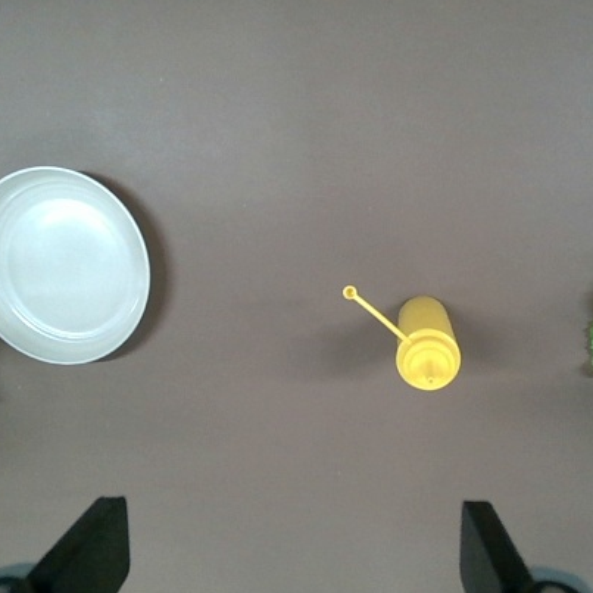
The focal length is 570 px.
[INFO] the yellow squeeze bottle side-to-side offset: Right by 0.078 metres
